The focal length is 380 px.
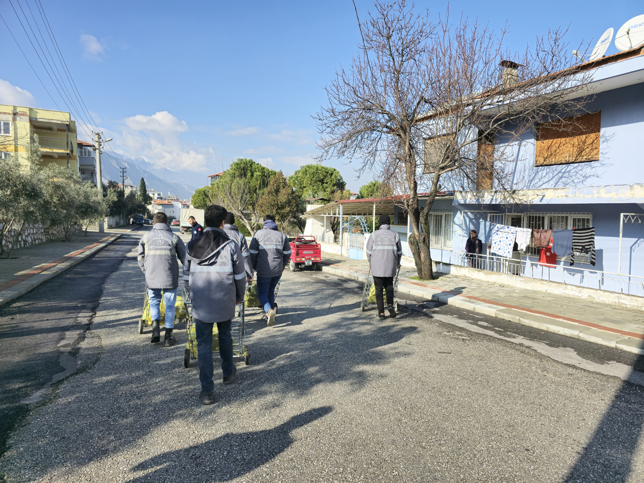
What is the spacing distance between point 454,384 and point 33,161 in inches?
920

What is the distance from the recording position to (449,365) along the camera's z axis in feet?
16.1

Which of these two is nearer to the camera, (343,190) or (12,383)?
(12,383)

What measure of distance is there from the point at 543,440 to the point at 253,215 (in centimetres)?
3555

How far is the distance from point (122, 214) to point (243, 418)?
67.1 metres

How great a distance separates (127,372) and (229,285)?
1.85m

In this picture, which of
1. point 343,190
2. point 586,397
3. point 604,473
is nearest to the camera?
point 604,473

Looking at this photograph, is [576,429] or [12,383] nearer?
[576,429]

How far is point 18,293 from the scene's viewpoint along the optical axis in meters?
8.55

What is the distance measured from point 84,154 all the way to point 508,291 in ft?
211

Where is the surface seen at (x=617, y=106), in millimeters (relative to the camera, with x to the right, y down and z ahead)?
(7870, -3593, 10062)

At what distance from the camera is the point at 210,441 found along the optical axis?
306cm

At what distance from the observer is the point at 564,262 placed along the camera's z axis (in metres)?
11.5

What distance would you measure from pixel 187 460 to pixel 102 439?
815 mm

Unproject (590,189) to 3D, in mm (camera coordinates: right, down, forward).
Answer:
(6959, -1341, 9781)

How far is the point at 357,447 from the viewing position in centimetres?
303

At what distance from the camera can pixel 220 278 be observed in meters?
3.75

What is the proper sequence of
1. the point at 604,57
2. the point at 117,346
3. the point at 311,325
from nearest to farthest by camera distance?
the point at 117,346 < the point at 311,325 < the point at 604,57

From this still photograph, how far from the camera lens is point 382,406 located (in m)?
3.71

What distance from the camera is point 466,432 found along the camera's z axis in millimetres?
3283

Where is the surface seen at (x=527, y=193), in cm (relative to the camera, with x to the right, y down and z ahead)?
(608, -143, 1117)

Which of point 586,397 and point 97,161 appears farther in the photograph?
point 97,161

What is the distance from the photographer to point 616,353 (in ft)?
18.5
